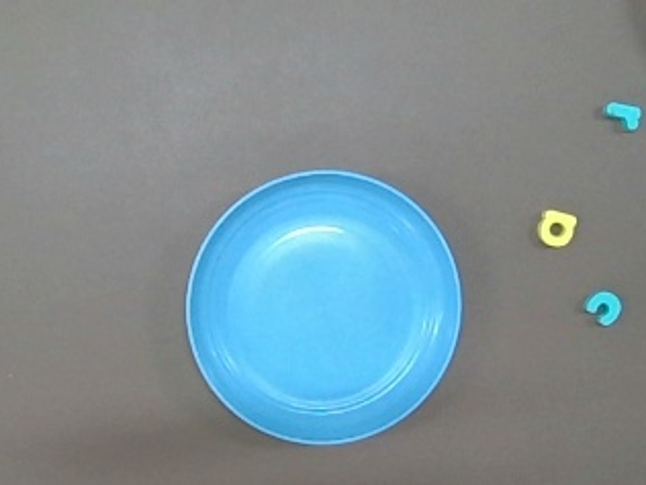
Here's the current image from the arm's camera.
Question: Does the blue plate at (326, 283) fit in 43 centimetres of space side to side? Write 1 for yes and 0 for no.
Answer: 1

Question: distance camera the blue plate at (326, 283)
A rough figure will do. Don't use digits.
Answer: Fifty-eight centimetres.

